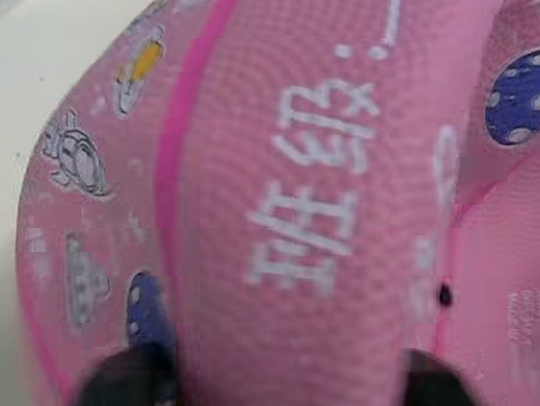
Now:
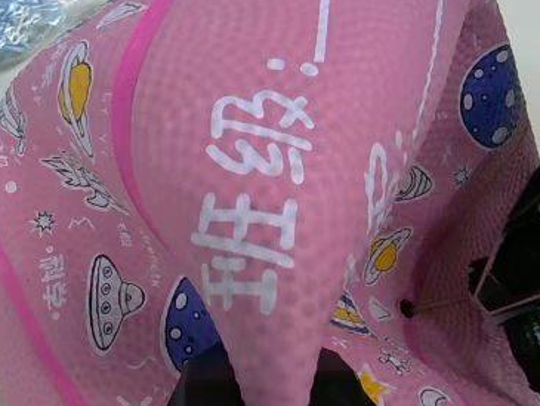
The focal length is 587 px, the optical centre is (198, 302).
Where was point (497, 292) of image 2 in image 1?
moved
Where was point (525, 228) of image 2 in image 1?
moved
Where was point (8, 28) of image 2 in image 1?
out of view
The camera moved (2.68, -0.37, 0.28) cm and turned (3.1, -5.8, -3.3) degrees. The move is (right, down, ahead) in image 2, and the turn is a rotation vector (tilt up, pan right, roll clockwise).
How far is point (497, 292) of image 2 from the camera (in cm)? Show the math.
Same point in image 1: it moved, so can't triangulate
Depth by eye ≈ 12.6 cm
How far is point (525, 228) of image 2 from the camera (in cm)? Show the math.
Same point in image 1: it moved, so can't triangulate
Depth by eye ≈ 12.0 cm
